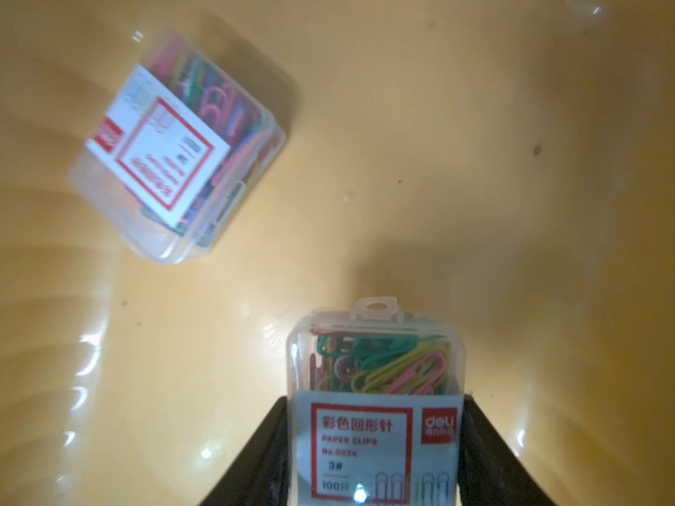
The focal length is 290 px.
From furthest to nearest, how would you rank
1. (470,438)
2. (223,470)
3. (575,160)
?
(223,470)
(575,160)
(470,438)

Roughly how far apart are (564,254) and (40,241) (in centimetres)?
22.1

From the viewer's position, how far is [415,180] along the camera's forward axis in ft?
0.404

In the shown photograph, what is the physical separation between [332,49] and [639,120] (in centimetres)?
12.6

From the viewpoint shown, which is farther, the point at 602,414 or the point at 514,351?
the point at 514,351

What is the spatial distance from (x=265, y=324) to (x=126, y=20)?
134 mm

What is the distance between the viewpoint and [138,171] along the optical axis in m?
0.110

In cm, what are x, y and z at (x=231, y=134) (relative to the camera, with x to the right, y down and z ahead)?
(-3.7, -3.9, 10.7)

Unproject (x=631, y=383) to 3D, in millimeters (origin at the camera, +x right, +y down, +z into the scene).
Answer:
(94, 39, 84)

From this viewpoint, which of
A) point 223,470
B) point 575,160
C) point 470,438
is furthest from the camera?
point 223,470

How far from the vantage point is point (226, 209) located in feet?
0.408

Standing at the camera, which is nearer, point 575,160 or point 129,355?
point 575,160

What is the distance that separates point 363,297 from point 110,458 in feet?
0.476

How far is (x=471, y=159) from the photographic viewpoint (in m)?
0.118

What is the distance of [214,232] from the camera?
12.8 centimetres

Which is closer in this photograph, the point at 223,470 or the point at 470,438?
the point at 470,438

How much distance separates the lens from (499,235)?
0.391 feet

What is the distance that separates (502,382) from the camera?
0.122 m

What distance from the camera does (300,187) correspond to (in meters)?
0.131

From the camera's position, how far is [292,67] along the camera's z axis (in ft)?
0.417

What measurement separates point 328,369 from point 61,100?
0.471 ft

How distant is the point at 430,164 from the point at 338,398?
0.092 meters

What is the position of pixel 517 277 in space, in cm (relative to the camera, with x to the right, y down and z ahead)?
(7.9, 1.0, 11.9)
